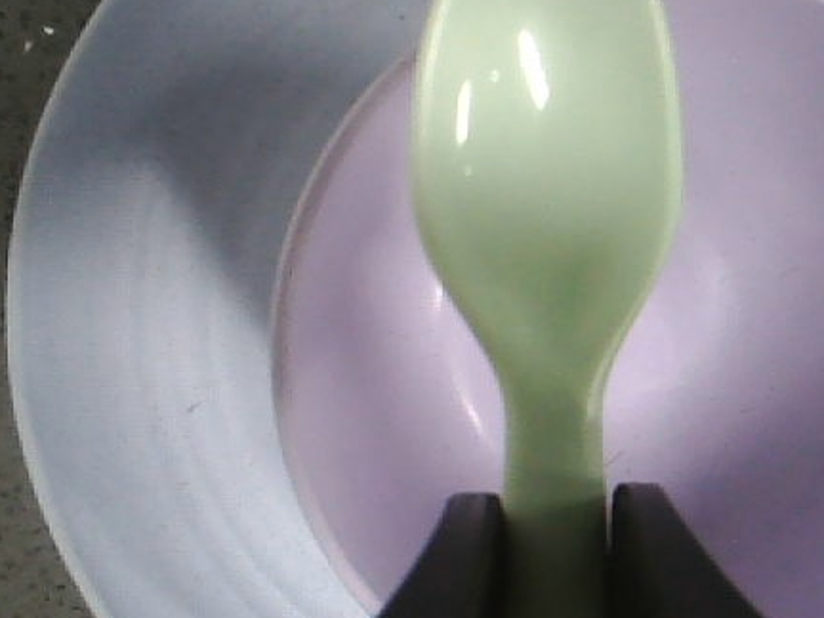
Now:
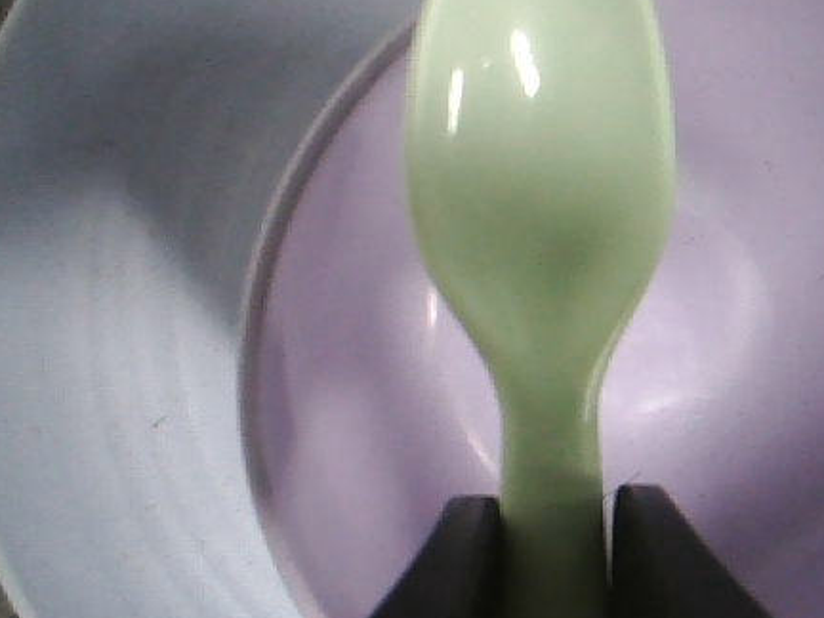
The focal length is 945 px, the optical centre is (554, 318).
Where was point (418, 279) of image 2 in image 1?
[422, 272]
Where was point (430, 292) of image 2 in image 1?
[434, 286]
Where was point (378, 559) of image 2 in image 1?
[389, 517]
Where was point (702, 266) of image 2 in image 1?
[678, 267]
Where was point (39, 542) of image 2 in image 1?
[87, 510]
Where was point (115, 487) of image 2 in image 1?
[154, 463]
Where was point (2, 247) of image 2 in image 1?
[61, 248]
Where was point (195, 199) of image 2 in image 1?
[228, 208]
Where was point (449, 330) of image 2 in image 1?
[452, 324]
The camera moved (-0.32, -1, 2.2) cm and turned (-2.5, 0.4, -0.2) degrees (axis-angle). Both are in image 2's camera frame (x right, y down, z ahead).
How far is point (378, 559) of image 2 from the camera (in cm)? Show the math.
Same point in image 1: (389, 517)
Lens distortion: small
Corrected for the turn = (389, 517) rotated by (2.5, -0.4, 0.2) degrees = (383, 474)
Parallax in y = 474 - 559 = -85 px
Pixels from centre = 474 - 318 = 156 px
Depth = (focal length · move down - pixels from centre · move ahead) / parallax = (945 · (-1) - 156 · 2.2) / (-85) = (-945 - 343.2) / (-85) = -1288.2 / (-85) = 15.2 cm
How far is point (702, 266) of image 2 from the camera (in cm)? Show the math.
Same point in image 1: (678, 267)
Lens distortion: small
Corrected for the turn = (678, 267) rotated by (2.5, -0.4, 0.2) degrees = (672, 226)
Parallax in y = 226 - 266 = -40 px
Pixels from centre = 226 - 318 = -92 px
Depth = (focal length · move down - pixels from centre · move ahead) / parallax = (945 · (-1) - (-92) · 2.2) / (-40) = (-945 - (-202.4)) / (-40) = -742.6 / (-40) = 18.6 cm
